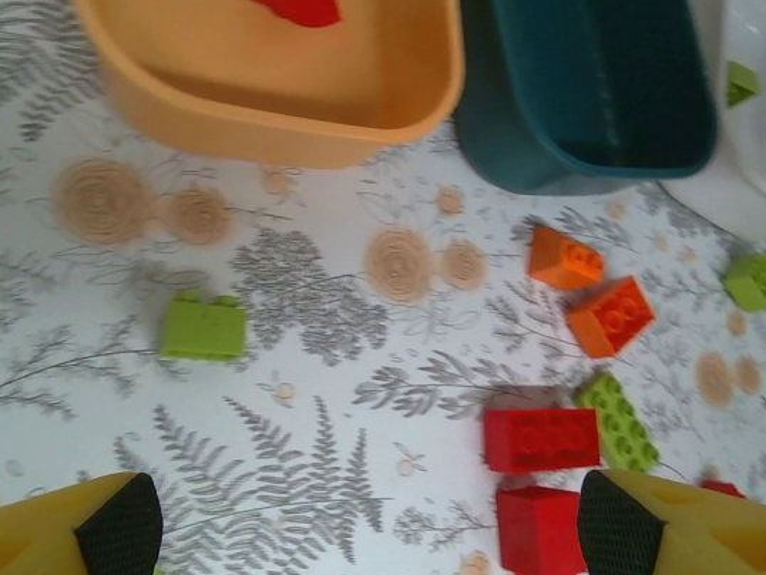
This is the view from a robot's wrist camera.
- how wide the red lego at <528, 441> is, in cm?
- 3.1 cm.
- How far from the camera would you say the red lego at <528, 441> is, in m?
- 0.286 m.
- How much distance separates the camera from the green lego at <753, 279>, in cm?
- 39.8 cm.
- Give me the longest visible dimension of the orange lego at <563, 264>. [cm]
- 4.4 cm.
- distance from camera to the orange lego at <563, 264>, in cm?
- 31.1 cm.
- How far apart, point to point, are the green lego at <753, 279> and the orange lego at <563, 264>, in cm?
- 19.2 cm.
